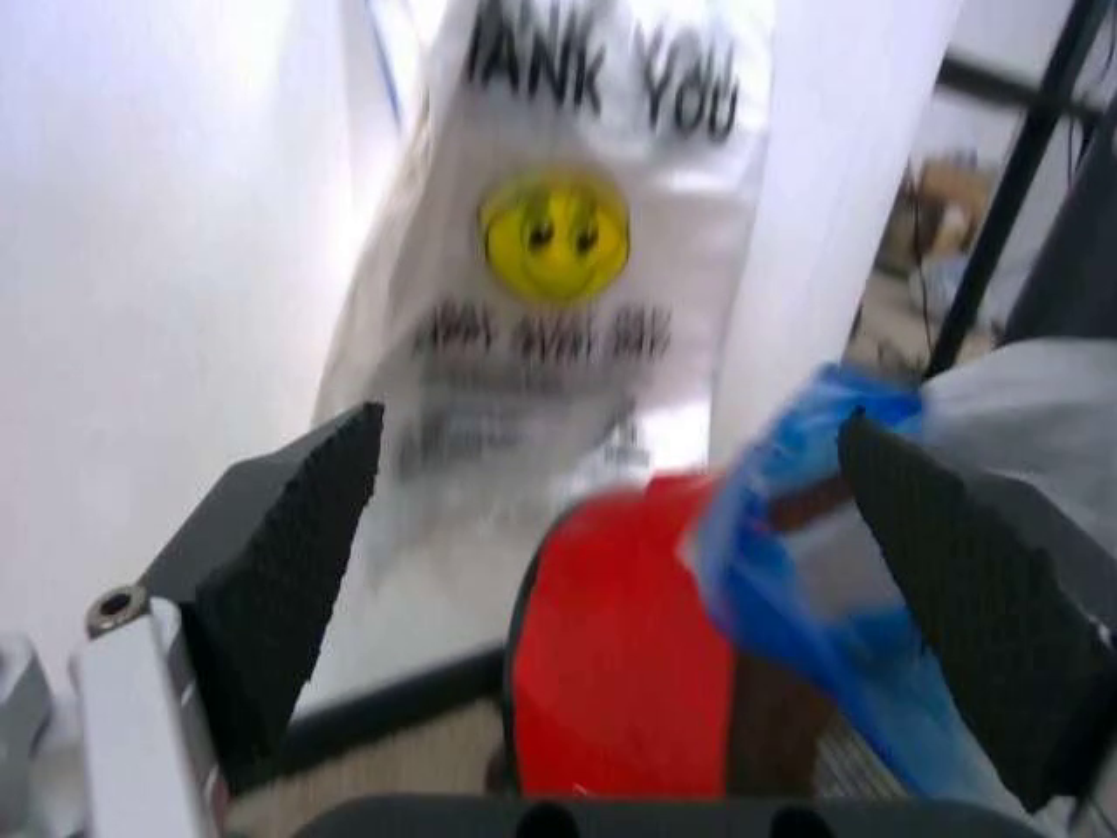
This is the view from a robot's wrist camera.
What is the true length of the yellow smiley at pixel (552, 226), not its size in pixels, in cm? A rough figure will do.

The physical length of the yellow smiley at pixel (552, 226) comes to roughly 10 centimeters.

